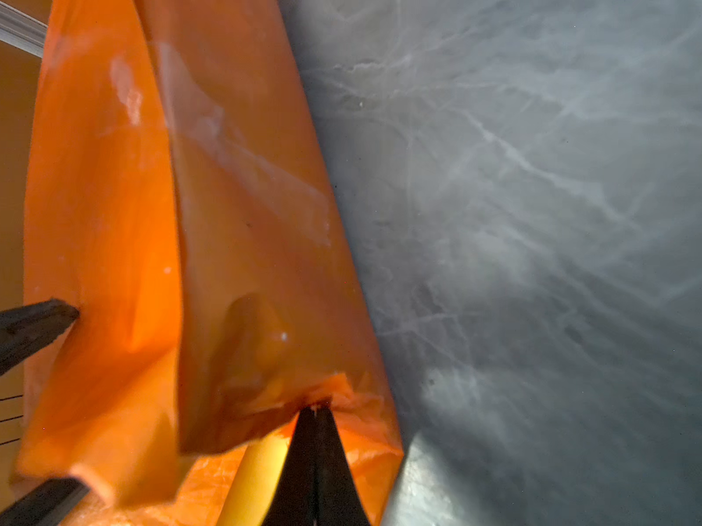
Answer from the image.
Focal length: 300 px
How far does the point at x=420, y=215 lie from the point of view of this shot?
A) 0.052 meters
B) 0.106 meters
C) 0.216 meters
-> B
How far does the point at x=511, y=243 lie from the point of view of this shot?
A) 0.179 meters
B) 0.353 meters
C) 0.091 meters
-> C
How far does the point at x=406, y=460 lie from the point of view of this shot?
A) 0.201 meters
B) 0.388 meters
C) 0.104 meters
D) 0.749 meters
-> C
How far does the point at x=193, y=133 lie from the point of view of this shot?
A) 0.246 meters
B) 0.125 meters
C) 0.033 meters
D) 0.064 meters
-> D
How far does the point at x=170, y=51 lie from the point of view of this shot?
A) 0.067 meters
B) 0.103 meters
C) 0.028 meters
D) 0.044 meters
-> A
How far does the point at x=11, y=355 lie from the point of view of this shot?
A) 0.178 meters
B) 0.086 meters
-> B
